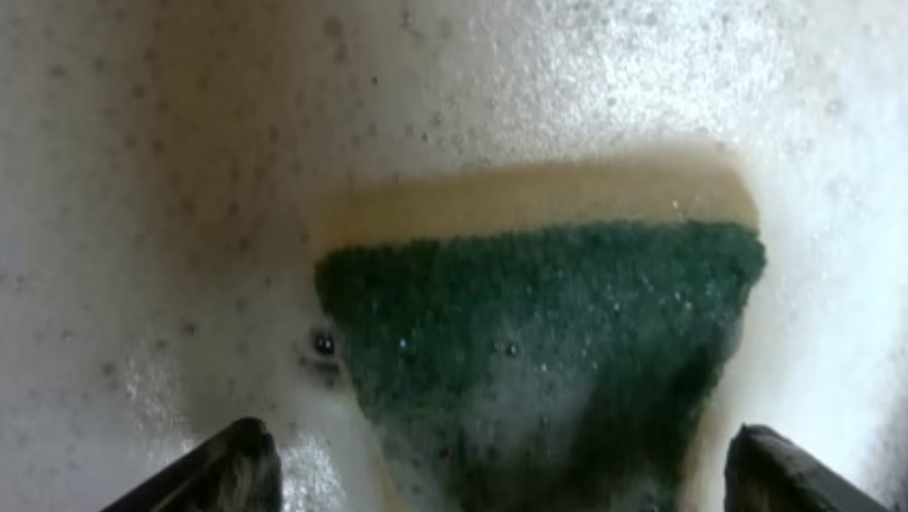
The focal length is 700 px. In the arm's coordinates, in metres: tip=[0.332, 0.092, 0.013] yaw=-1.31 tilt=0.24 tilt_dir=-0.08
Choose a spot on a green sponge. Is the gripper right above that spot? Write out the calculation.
Green sponge: pixel (544, 338)
Where the gripper would land: (497, 456)
Offset right in the image: about 0.006 m
Offset up in the image: about 0.018 m
Image right, in the arm's axes = (cos(yaw), sin(yaw)) = (cos(-1.31), sin(-1.31)) = (0.258, -0.966)
Image up, in the arm's axes = (-sin(yaw), cos(yaw)) = (0.966, 0.258)
Move = offset right * image right + offset up * image up = 0.006 * (0.258, -0.966) + 0.018 * (0.966, 0.258) = (0.019, -0.001) m
Goal = tip + move = (0.332, 0.092) + (0.019, -0.001) = (0.351, 0.091) m
Distance to move = sqrt(0.019^2 + (-0.001)^2) = 0.019 m
Lined up (within 0.02 m)? 0.019 < 0.02, so yes
